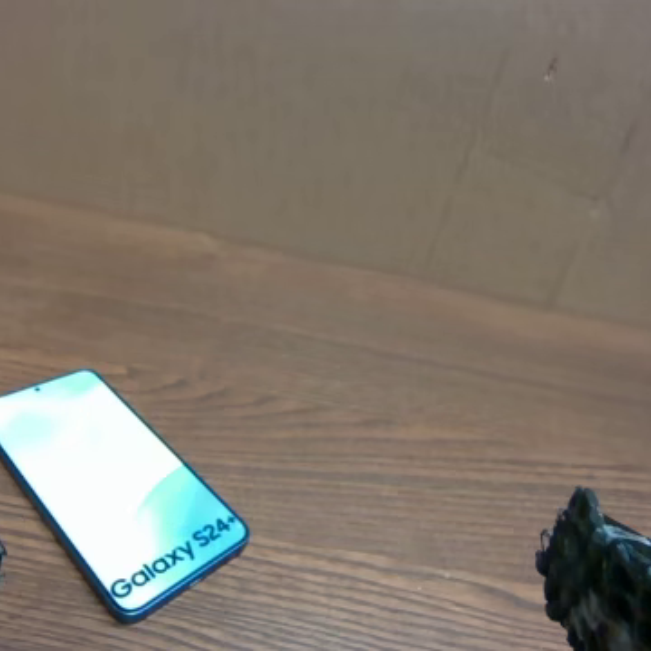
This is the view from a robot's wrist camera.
> Hey, is the phone at (147, 530) within 40 centimeters of your fingertips right now? Answer in JSON.
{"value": true}
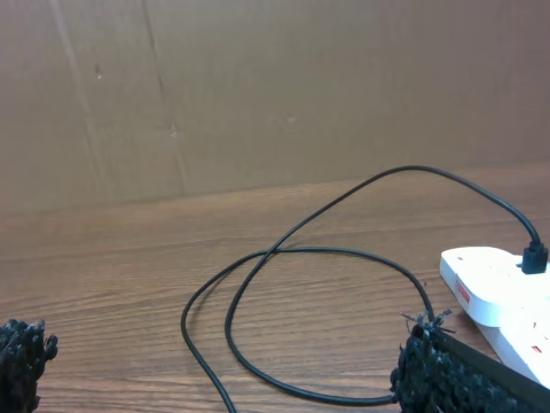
> Hey, is the white adapter at (517, 303) within 20 centimeters of your fingertips right now? Answer in JSON.
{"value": false}
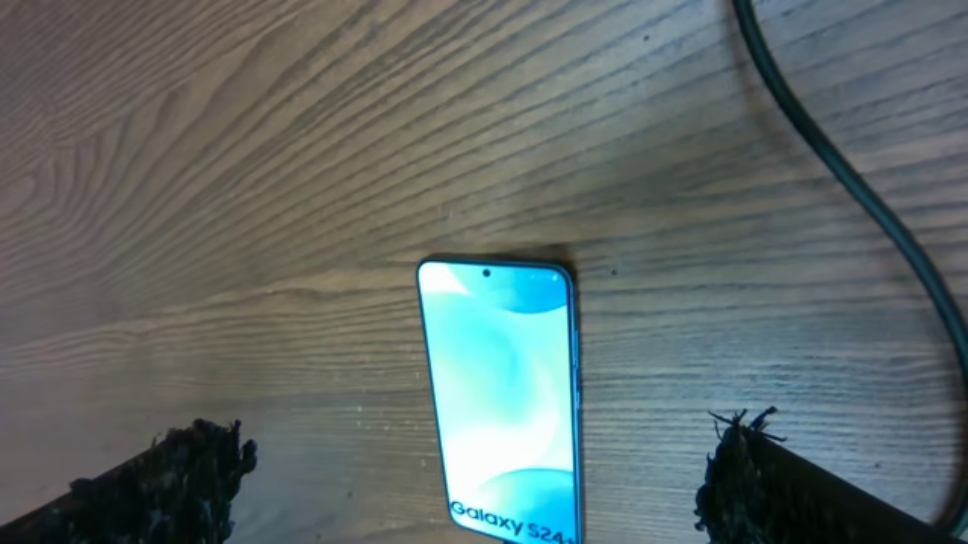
> Hey, is the phone at (495, 302) within 6 centimeters of your fingertips right now? Answer in JSON.
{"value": false}
